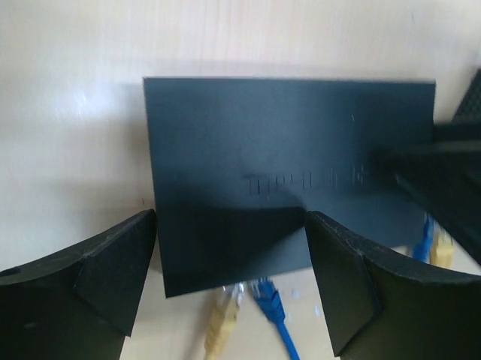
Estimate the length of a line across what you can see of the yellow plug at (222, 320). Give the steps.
Actual size ≈ 1.4 cm
Edges: (209, 317), (234, 324)
Size in pixels = sqrt((234 - 209)^2 + (324 - 317)^2) = 26 px
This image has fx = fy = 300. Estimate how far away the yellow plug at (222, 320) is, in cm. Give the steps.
Depth = focal length * actual size / size in pixels = 300 * 1.4 / 26 = 16.2 cm
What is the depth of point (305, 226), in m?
0.152
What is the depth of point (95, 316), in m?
0.094
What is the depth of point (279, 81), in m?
0.135
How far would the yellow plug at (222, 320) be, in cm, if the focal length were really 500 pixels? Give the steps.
Depth = focal length * actual size / size in pixels = 500 * 1.4 / 26 = 26.9 cm
